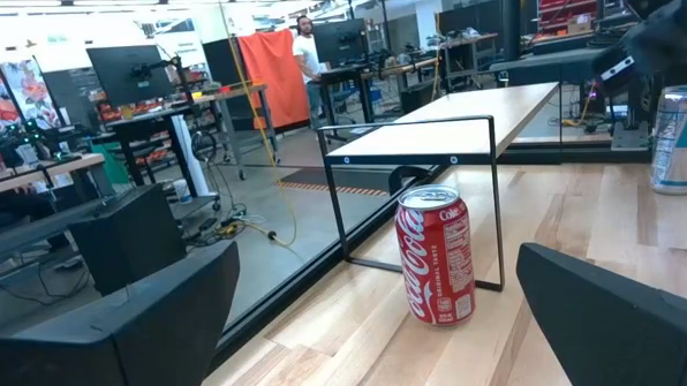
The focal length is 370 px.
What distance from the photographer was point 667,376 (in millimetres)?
63

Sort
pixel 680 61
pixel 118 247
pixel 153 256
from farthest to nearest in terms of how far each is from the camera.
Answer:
pixel 153 256 → pixel 118 247 → pixel 680 61

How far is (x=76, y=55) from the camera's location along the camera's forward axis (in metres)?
3.985

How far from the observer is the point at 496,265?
0.419 meters

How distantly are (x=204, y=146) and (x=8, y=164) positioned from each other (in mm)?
2301

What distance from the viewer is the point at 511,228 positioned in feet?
1.611

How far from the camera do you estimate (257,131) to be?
5.633 m

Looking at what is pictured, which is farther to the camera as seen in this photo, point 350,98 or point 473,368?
point 350,98

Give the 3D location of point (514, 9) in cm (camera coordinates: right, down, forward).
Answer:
(46.9, -50.3, 101.1)

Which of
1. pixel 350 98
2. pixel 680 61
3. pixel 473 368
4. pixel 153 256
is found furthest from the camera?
pixel 350 98

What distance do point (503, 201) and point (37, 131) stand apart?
119.34 inches

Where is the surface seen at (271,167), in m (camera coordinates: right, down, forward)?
(-0.894, -0.315, 4.645)

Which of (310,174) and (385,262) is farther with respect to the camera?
(310,174)

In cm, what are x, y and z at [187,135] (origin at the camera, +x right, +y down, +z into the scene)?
(-150.8, -55.7, 359.9)

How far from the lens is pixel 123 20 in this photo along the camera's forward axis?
431.9cm

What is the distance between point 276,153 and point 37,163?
10.236ft

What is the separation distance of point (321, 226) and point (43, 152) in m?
1.903

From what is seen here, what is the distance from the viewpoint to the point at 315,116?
16.934 feet

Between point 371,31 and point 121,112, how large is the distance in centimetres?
296.7

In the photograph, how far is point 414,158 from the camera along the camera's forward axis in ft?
1.242

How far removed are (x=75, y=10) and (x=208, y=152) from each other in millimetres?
2080

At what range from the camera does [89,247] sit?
208.2 cm

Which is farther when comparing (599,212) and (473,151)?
(599,212)
